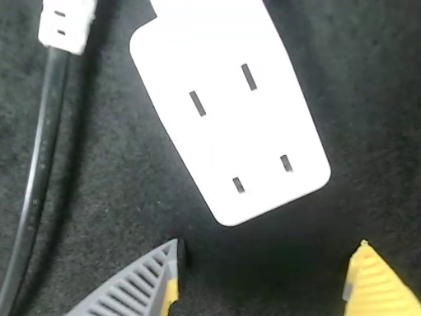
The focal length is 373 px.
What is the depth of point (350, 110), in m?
0.100
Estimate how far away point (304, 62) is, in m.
0.096
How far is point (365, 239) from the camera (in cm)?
11.5
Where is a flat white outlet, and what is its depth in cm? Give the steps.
Location: (231, 124)
Endpoints: (163, 126), (293, 68)
Size in the image = √((293 − 163)² + (126 − 68)²) = 142 px
Physical size ≈ 3.0 cm
Distance from the camera = focal length × physical size ÷ size in the image = 373 × 3.0 ÷ 142 = 7.9 cm
